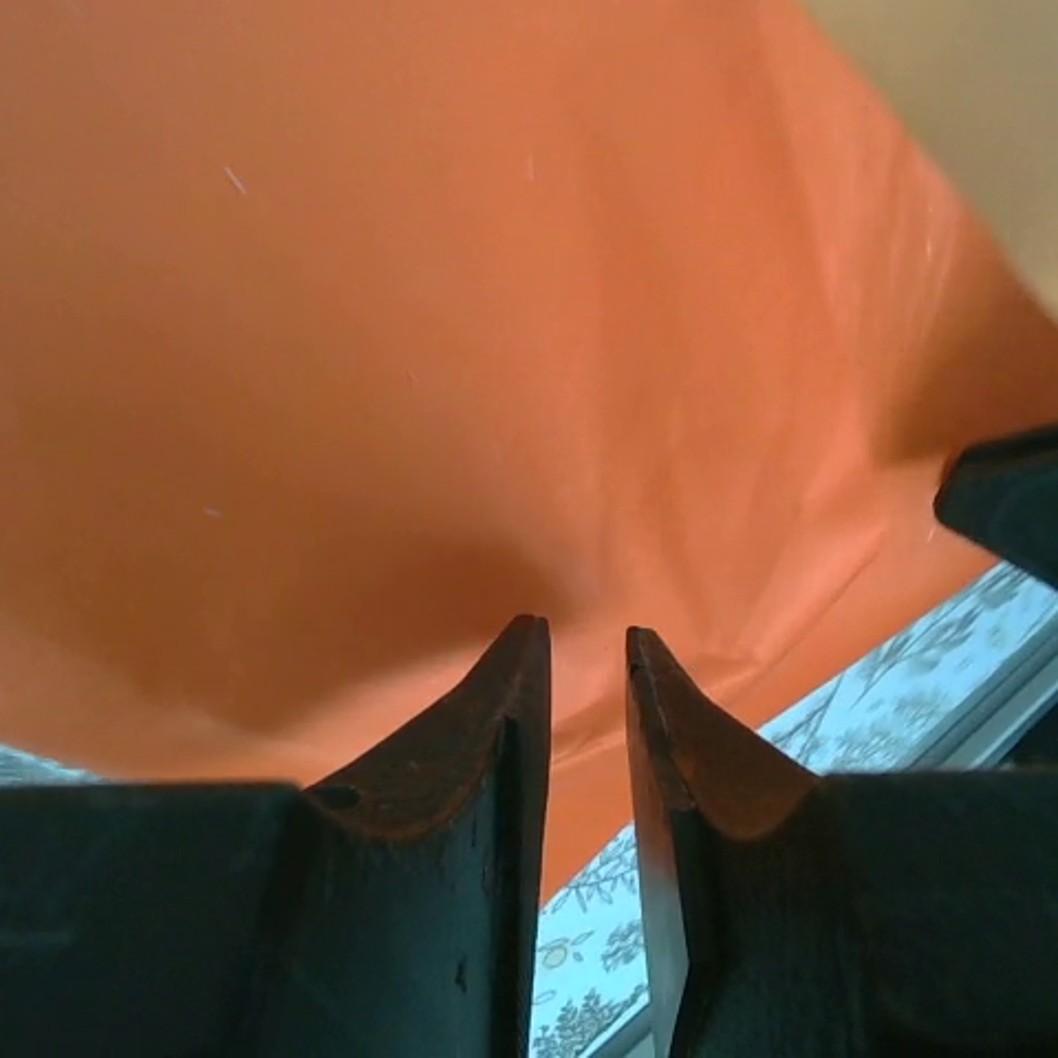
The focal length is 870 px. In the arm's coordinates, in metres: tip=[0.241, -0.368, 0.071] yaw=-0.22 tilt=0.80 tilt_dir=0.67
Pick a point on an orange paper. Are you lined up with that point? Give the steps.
Orange paper: at (329, 336)
Spot straight below the gripper: (515, 596)
Offset right in the picture ≈ -0.032 m
Offset up in the picture ≈ 0.051 m
Picture right, in the arm's axes = (cos(yaw), sin(yaw)) = (cos(-0.22), sin(-0.22)) = (0.976, -0.218)
Picture up, in the arm's axes = (-sin(yaw), cos(yaw)) = (0.218, 0.976)
Move = offset right × picture right + offset up × picture up = -0.032 × (0.976, -0.218) + 0.051 × (0.218, 0.976) = (-0.020, 0.057) m
Goal = tip + move = (0.241, -0.368) + (-0.020, 0.057) = (0.221, -0.311) m
Distance to move = √((-0.020)² + 0.057²) = 0.060 m
Lined up (within 0.02 m)? 0.060 ≥ 0.02, so no
